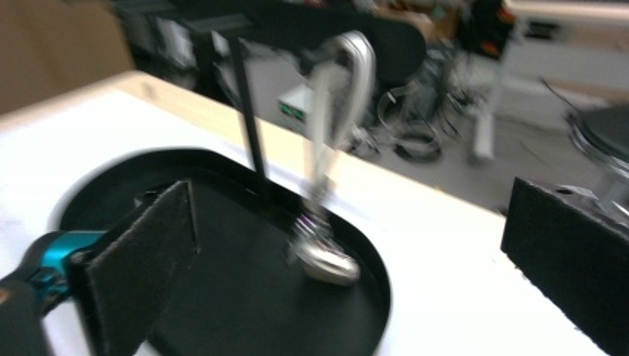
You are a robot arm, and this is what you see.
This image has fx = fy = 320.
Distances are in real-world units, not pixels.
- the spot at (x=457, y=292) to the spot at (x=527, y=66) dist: 156.2 cm
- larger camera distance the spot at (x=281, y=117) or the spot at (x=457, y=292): the spot at (x=281, y=117)
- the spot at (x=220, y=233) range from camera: 28.5 cm
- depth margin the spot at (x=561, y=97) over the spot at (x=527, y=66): 50.2 cm
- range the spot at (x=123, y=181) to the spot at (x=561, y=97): 238.1 cm
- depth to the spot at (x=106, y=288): 5.6 cm
